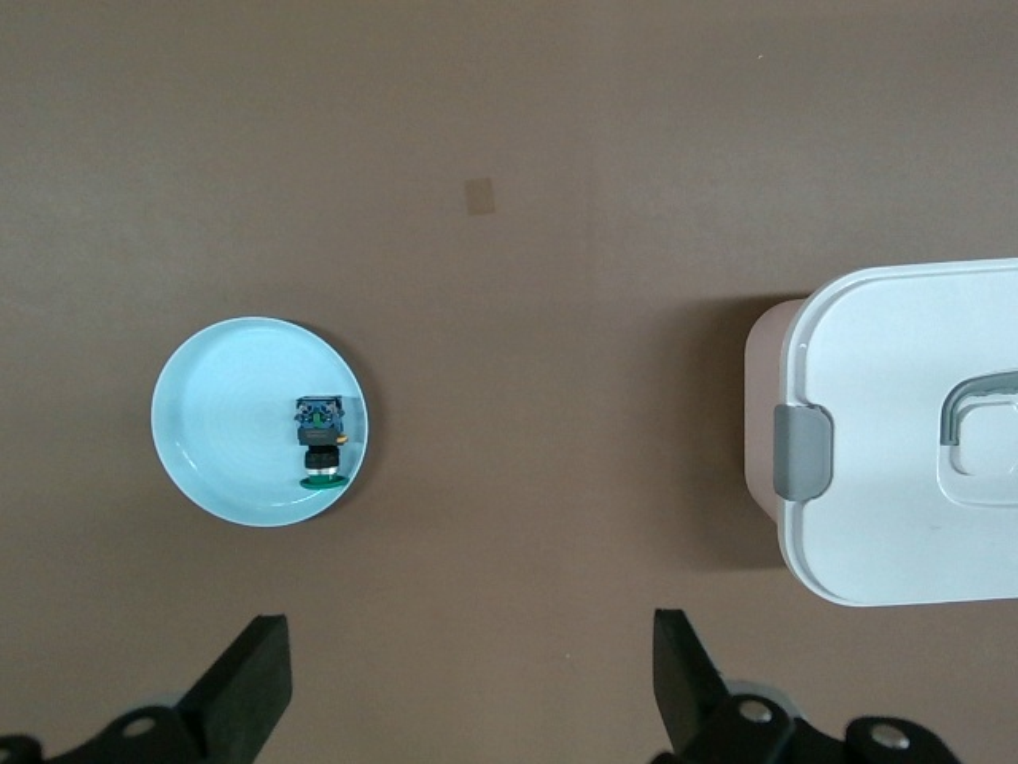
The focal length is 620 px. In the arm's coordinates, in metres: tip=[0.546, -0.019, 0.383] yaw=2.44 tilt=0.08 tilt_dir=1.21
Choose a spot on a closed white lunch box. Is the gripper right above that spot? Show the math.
Closed white lunch box: at (907, 432)
Spot straight below the gripper: (490, 388)
Error right in the image: about 0.278 m
Error up in the image: about -0.013 m
Image right, in the arm's axes = (cos(yaw), sin(yaw)) = (cos(2.44), sin(2.44)) = (-0.764, 0.645)
Image up, in the arm's axes = (-sin(yaw), cos(yaw)) = (-0.645, -0.764)
Move = error right * image right + error up * image up = 0.278 * (-0.764, 0.645) + (-0.013) * (-0.645, -0.764) = (-0.204, 0.189) m
Target = tip + move = (0.546, -0.019) + (-0.204, 0.189) = (0.342, 0.170) m
Length of the move = sqrt((-0.204)^2 + 0.189^2) = 0.278 m
Lined up (within 0.02 m)? 0.278 >= 0.02, so no
